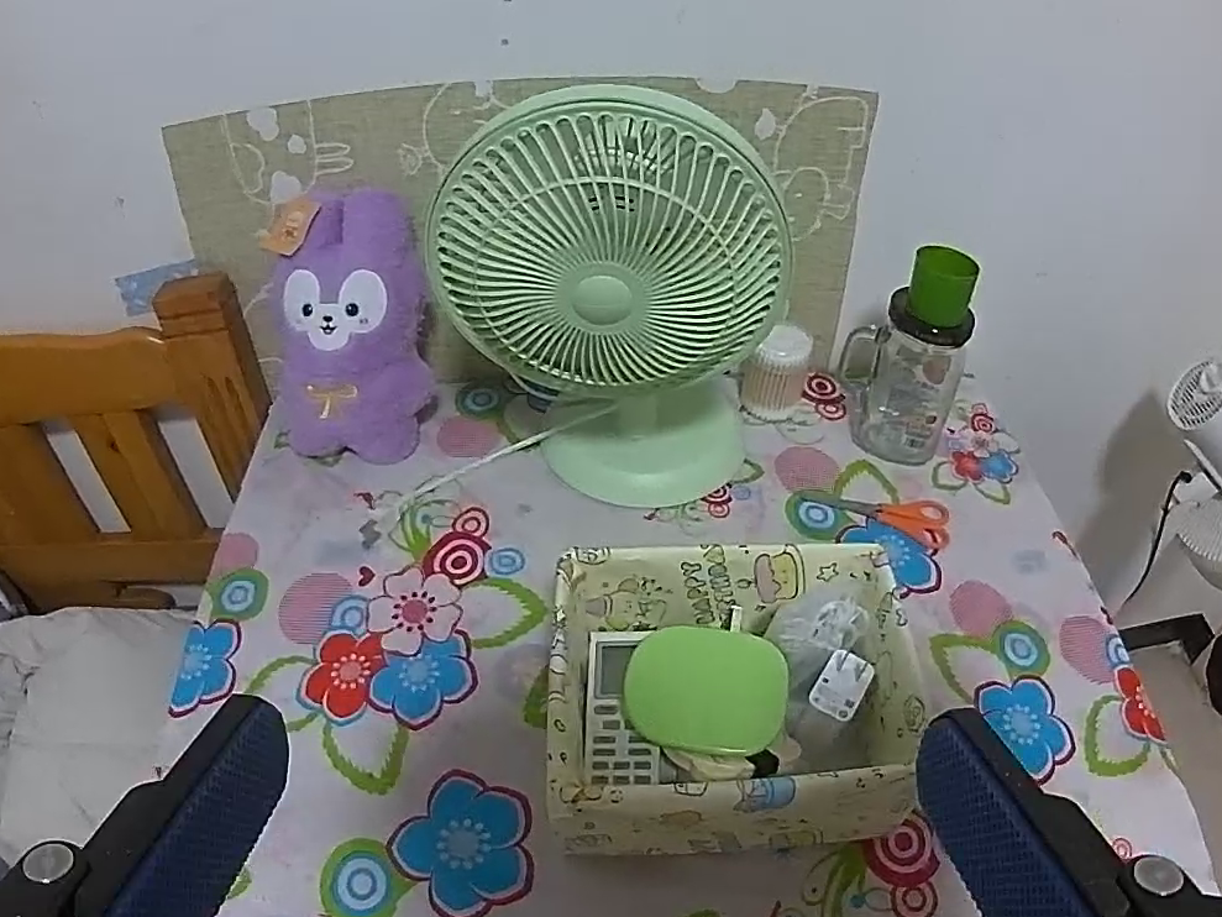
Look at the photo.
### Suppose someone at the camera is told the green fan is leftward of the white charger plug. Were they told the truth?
yes

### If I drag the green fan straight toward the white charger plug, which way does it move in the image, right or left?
right

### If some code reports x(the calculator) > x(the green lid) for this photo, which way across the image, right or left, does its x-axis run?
left

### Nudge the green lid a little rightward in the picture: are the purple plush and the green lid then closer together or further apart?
further apart

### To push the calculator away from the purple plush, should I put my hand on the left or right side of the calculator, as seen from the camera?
left

